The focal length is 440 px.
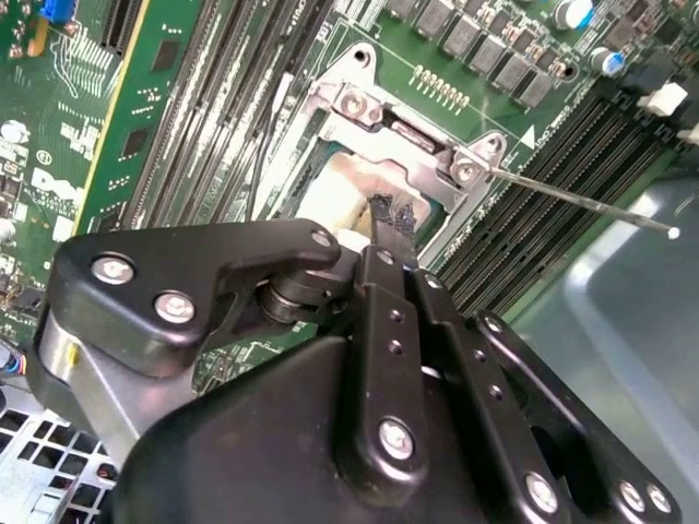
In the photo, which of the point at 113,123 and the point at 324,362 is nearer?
the point at 324,362

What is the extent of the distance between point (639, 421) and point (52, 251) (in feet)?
0.737

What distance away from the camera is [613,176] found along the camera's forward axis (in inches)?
6.28

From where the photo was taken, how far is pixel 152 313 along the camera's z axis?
0.217 feet

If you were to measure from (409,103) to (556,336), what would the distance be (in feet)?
0.362

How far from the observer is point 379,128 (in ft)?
0.492

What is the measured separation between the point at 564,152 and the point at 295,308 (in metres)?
0.114

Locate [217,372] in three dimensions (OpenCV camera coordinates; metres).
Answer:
(-0.064, 0.056, 0.215)

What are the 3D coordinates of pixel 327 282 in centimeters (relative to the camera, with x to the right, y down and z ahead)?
(-0.5, 0.6, 11.0)

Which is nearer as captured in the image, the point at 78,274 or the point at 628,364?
the point at 78,274

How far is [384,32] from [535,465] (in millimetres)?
126

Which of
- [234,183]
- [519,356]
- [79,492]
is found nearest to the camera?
[519,356]

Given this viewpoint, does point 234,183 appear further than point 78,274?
Yes

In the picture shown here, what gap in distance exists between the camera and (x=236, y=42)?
0.444ft

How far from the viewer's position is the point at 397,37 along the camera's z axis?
137mm

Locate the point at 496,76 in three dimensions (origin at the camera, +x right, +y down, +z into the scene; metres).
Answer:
(0.048, -0.059, 0.139)

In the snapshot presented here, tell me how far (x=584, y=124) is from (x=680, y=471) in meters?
0.110

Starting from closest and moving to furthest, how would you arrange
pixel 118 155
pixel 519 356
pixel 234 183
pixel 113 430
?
pixel 113 430, pixel 519 356, pixel 118 155, pixel 234 183

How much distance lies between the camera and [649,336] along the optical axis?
0.144m

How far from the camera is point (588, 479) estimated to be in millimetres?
82

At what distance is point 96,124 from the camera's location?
151mm

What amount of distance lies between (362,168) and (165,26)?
0.073m

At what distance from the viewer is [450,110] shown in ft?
0.489
